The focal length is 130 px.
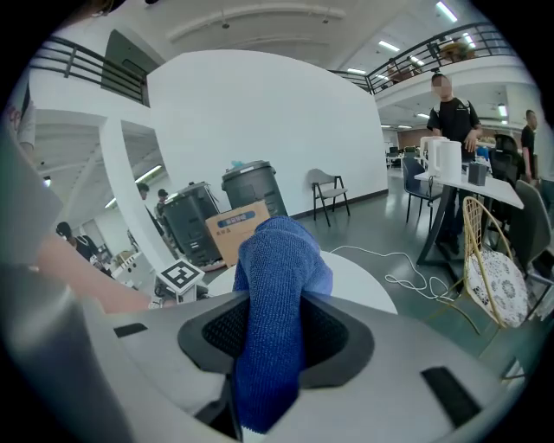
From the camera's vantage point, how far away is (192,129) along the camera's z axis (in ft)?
4.92

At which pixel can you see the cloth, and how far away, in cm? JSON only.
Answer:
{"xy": [277, 286], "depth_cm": 8.0}

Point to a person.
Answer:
[450,116]

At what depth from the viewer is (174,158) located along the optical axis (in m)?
1.62

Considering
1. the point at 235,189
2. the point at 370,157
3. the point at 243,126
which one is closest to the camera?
the point at 235,189

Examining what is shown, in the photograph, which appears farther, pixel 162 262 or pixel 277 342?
pixel 162 262

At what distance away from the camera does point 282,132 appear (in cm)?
171.2

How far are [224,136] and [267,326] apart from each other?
7.290ft

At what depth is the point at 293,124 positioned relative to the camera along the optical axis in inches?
65.88

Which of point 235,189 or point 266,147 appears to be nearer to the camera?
point 235,189

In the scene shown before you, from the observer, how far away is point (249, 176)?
1219 mm

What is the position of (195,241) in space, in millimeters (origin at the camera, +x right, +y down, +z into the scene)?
(-974, 191, 1397)

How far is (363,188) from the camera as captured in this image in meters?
2.22

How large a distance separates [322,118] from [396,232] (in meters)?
1.98

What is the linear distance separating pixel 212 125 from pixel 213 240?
5.491ft

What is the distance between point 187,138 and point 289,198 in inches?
74.77

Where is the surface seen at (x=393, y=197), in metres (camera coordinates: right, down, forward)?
(2.351, -0.570, 2.096)

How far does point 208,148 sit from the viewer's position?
165.6 cm

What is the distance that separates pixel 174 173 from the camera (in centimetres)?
170.5
